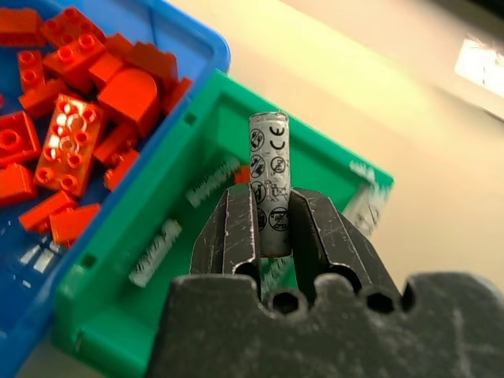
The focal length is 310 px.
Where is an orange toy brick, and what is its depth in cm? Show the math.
Position in the image: (77, 121)
Edge pixels: (57, 190), (83, 101)
Size in pixels = √((83 - 57)² + (190 - 101)²) = 93 px
True size ≈ 6.0 cm
Depth = focal length · true size / size in pixels = 310 · 6.0 / 93 = 20.0 cm
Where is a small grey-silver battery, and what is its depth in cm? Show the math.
Position in the image: (270, 153)
Edge pixels: (269, 113), (271, 257)
Size in pixels = √((271 - 269)² + (257 - 113)²) = 144 px
True size ≈ 4.8 cm
Depth = focal length · true size / size in pixels = 310 · 4.8 / 144 = 10.3 cm
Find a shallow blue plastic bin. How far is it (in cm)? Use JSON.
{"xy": [153, 21], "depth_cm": 21.5}
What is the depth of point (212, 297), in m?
0.060
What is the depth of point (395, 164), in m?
0.258
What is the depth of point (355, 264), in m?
0.066
